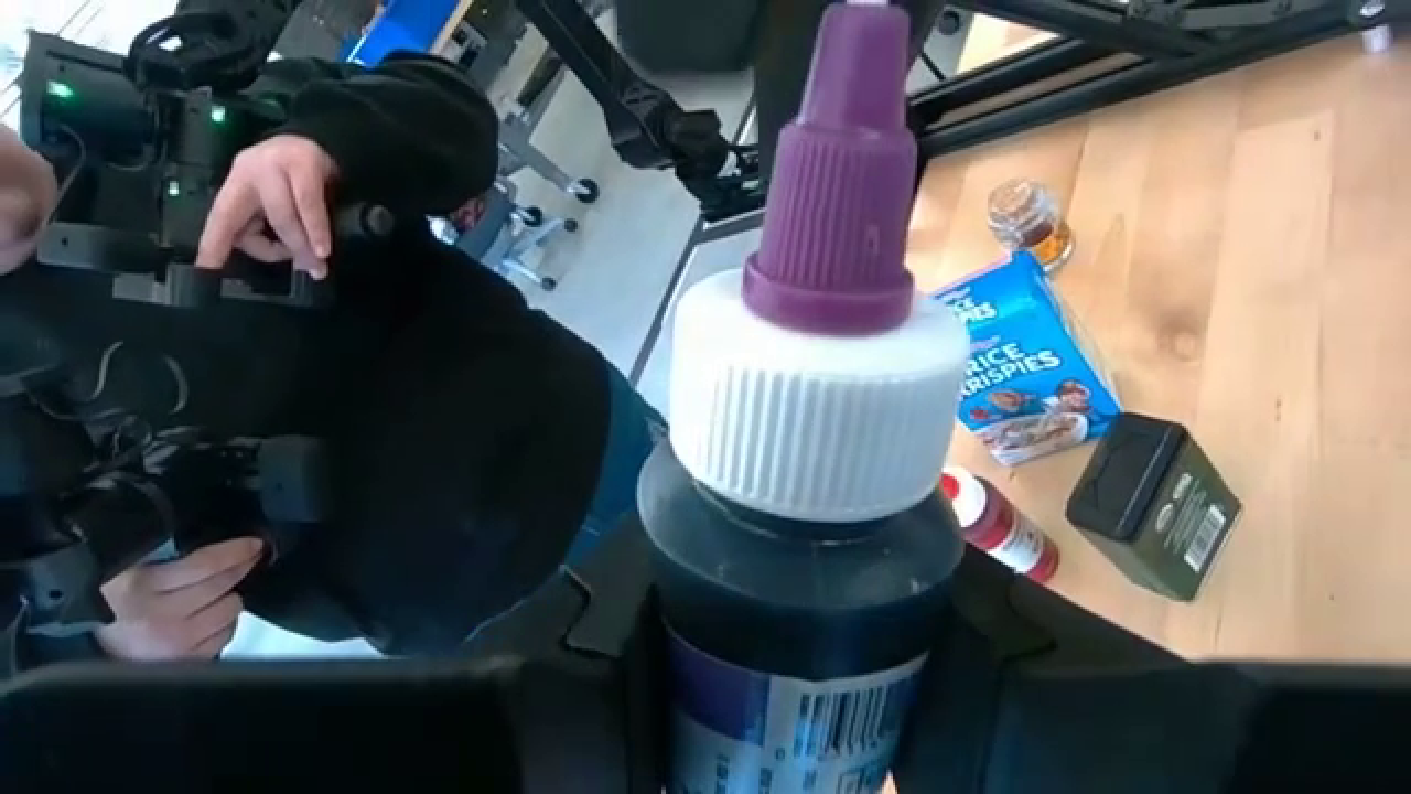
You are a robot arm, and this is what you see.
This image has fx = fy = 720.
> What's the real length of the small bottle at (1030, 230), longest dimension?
6.7 centimetres
